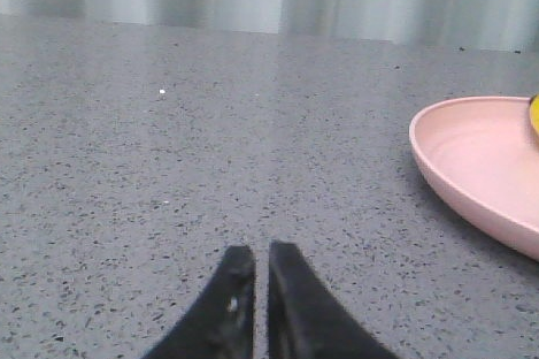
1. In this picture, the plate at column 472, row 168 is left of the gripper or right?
Right
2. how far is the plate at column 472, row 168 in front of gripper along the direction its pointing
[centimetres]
22.1 centimetres
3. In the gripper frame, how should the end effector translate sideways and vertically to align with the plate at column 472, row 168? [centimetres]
Right 13.3 centimetres, then down 6.0 centimetres
